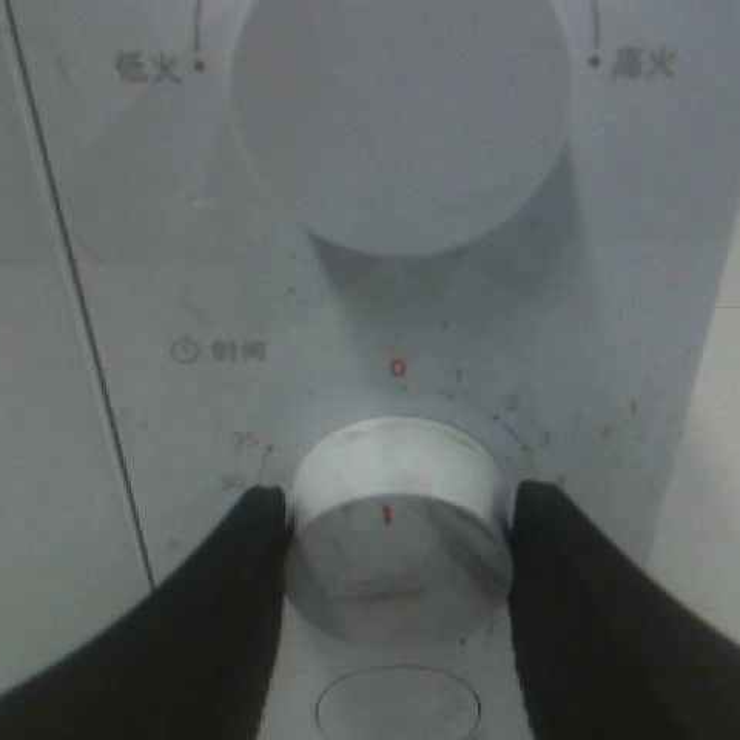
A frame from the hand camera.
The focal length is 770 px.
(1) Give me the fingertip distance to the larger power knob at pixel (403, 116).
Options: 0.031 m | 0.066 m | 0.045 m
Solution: 0.066 m
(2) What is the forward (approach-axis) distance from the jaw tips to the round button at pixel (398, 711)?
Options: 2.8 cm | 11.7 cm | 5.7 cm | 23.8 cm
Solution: 2.8 cm
